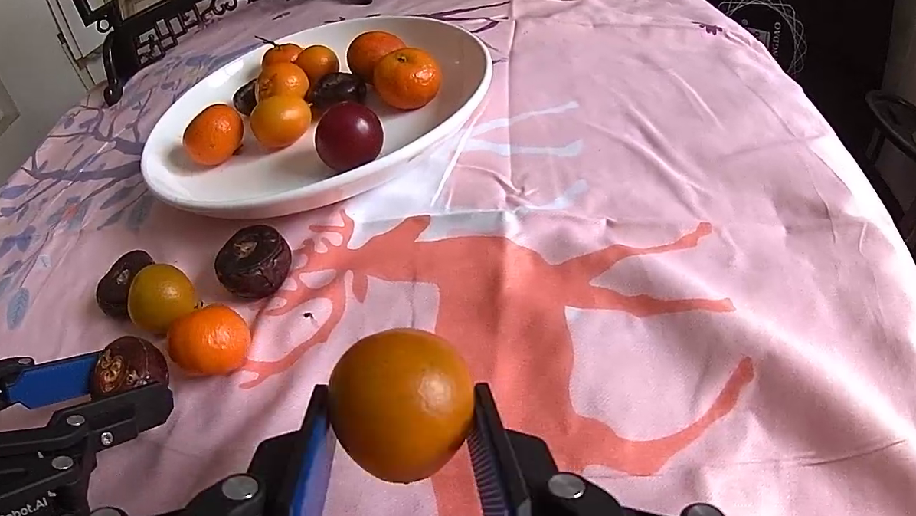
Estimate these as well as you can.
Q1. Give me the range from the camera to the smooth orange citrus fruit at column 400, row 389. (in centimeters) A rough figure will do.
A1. About 10 centimeters

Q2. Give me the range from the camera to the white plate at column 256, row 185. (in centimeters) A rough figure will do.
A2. About 28 centimeters

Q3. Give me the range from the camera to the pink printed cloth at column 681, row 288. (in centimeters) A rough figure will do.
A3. About 17 centimeters

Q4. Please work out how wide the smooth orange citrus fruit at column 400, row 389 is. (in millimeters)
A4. About 34 millimeters

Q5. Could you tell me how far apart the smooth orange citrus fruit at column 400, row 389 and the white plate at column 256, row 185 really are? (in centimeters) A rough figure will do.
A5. About 22 centimeters

